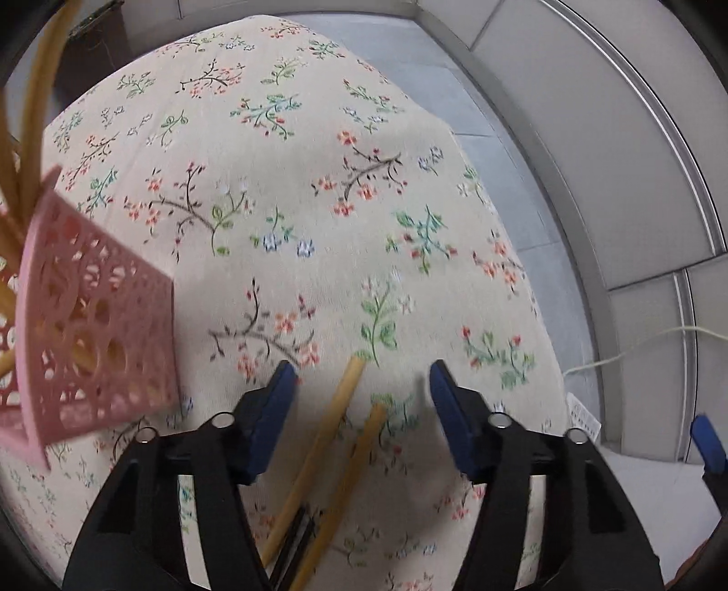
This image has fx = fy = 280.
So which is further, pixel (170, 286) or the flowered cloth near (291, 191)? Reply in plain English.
It would be the flowered cloth near (291, 191).
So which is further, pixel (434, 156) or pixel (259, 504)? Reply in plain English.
It would be pixel (434, 156).
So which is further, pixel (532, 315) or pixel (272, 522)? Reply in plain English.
It would be pixel (532, 315).
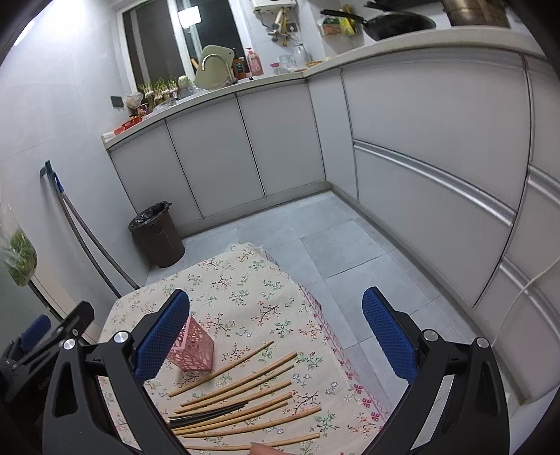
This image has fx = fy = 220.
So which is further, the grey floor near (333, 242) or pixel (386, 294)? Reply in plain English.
It would be the grey floor near (333, 242).
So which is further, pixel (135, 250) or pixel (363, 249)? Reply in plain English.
It would be pixel (135, 250).
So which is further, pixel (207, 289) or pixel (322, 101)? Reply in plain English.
It would be pixel (322, 101).
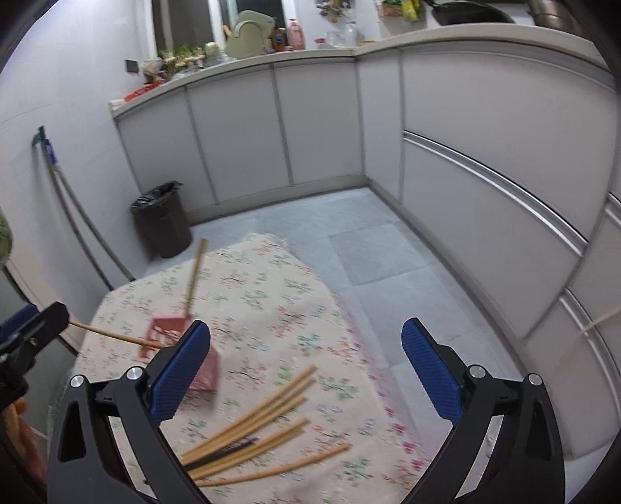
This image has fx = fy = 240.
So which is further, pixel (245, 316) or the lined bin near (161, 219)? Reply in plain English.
It would be the lined bin near (161, 219).
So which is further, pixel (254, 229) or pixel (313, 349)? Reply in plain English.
It would be pixel (254, 229).
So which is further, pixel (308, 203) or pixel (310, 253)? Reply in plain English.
It would be pixel (308, 203).
